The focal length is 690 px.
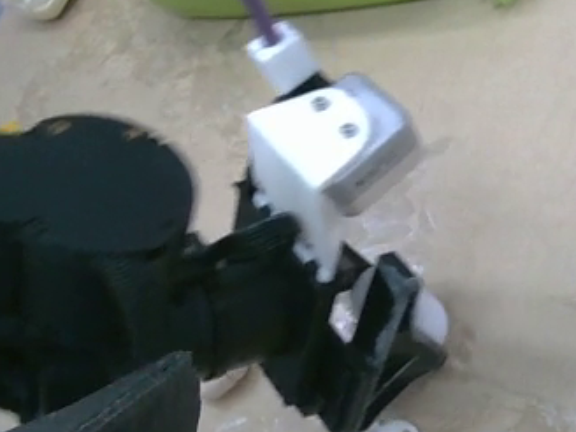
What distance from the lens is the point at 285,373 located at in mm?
320

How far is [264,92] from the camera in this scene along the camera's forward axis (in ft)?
1.878

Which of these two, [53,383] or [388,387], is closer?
[53,383]

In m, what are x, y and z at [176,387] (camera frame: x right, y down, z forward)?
(-0.021, 0.033, 0.137)

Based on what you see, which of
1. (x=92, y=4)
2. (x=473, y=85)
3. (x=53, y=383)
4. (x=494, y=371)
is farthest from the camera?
(x=92, y=4)

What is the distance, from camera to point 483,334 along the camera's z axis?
38.8cm

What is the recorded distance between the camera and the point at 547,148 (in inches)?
16.61

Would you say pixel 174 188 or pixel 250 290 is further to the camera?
pixel 250 290

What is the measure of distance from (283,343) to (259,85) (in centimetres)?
31.8

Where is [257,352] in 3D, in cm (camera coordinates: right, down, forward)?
(-1.3, 5.8, 29.8)

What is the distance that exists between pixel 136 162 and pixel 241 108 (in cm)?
36.2

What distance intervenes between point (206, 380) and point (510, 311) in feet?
0.620

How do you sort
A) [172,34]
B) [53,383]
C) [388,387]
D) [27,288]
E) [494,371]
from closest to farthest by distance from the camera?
[27,288] < [53,383] < [388,387] < [494,371] < [172,34]

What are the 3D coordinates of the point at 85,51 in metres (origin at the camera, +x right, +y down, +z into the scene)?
(-0.192, -0.157, 0.723)

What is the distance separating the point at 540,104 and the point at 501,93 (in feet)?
0.096

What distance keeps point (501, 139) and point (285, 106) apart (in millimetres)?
219

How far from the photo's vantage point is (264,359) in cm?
30.7

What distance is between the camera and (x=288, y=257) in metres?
0.299

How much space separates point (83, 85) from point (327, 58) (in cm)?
26.5

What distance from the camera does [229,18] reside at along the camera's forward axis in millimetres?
635

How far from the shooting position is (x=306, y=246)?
0.962 ft

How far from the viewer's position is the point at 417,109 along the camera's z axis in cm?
48.8

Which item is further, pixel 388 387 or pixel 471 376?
pixel 471 376
